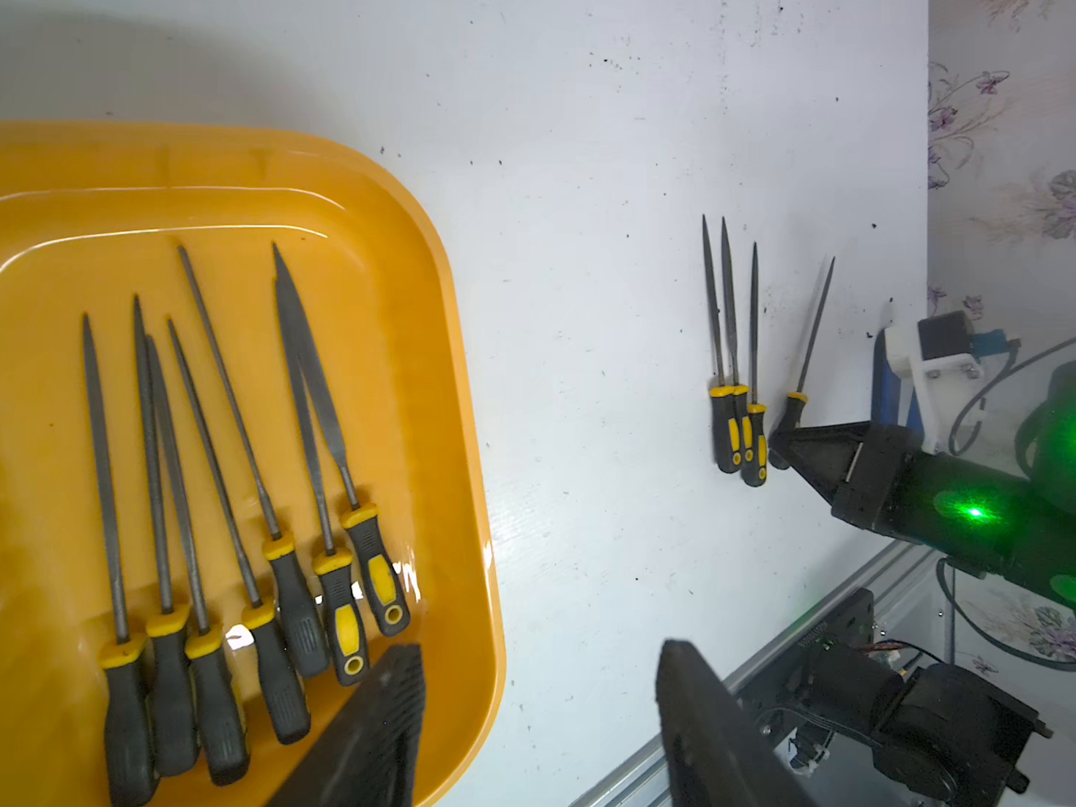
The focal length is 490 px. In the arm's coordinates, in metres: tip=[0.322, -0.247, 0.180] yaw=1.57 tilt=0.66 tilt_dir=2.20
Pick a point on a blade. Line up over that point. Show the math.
Blade: pixel (702, 214)
Spot straight below the gripper: (358, 468)
Error right in the picture ≈ 0.236 m
Error up in the picture ≈ 0.138 m
Picture right, in the arm's axes = (cos(yaw), sin(yaw)) = (cos(1.57), sin(1.57)) = (0.001, 1.000)
Picture up, in the arm's axes = (-sin(yaw), cos(yaw)) = (-1.000, 0.001)
Move = error right * picture right + error up * picture up = 0.236 * (0.001, 1.000) + 0.138 * (-1.000, 0.001) = (-0.138, 0.236) m
New position = tip + move = (0.322, -0.247) + (-0.138, 0.236) = (0.184, -0.011) m
Distance to move = sqrt((-0.138)^2 + 0.236^2) = 0.273 m
Lined up to begin with (within 0.02 m)? 0.273 >= 0.02, so no
